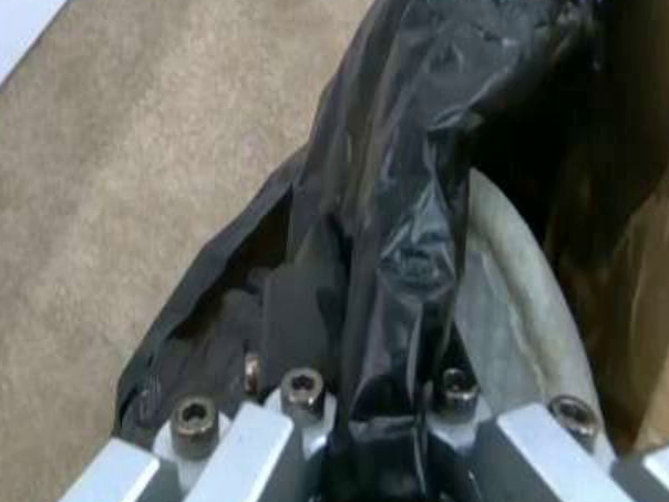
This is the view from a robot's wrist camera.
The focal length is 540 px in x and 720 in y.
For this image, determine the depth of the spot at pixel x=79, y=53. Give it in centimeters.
Estimated at 67.4 centimeters.
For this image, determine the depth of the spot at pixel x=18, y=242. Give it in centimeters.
Estimated at 54.4 centimeters.
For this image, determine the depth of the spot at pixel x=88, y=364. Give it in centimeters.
Estimated at 52.1 centimeters.
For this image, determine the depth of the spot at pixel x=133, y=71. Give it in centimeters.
Estimated at 69.6 centimeters.
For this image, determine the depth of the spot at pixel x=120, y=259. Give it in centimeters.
Estimated at 58.0 centimeters.
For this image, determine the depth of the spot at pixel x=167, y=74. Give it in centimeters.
Estimated at 71.7 centimeters.
